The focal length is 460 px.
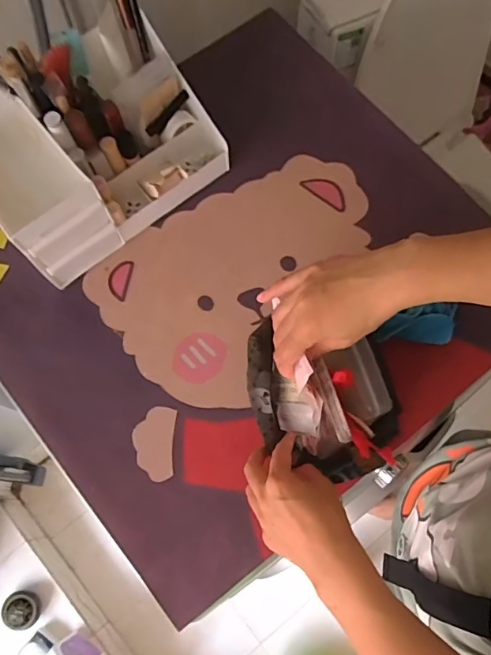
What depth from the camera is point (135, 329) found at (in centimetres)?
54.7

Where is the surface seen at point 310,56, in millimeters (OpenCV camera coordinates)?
(86, -339, 655)

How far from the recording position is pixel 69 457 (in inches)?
19.34

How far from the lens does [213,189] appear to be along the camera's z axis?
1.988 ft

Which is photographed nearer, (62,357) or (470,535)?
(470,535)

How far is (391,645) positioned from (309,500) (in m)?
0.117

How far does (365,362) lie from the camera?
1.391 feet

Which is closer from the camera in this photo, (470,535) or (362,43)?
(470,535)

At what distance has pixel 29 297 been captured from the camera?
0.573 meters

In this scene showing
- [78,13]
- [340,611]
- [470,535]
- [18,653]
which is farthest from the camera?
[18,653]

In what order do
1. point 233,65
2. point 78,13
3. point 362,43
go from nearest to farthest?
point 233,65 → point 78,13 → point 362,43

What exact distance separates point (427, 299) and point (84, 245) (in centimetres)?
37.4

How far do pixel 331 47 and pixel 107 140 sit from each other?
0.449m

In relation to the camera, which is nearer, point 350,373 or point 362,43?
point 350,373

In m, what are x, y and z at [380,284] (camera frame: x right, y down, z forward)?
(0.101, -0.030, 0.349)

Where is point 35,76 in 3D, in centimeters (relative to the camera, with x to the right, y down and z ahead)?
(-21.2, -24.8, 53.0)

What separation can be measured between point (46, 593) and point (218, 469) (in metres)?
0.859

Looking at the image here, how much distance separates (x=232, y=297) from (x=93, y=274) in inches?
6.62

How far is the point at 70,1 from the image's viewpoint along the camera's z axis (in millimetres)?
711

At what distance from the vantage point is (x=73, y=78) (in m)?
0.558

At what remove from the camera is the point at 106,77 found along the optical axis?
0.575 m

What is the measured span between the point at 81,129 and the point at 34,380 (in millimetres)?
276

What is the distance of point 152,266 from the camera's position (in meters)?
0.574
